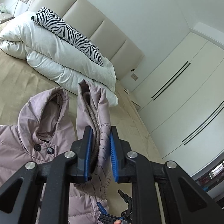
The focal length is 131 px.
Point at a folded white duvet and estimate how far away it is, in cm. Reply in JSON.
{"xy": [56, 54], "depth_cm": 72.0}
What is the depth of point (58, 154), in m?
0.424
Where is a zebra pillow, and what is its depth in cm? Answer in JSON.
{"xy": [67, 32], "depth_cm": 71.8}
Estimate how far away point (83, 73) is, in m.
0.851
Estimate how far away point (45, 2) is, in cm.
110.1
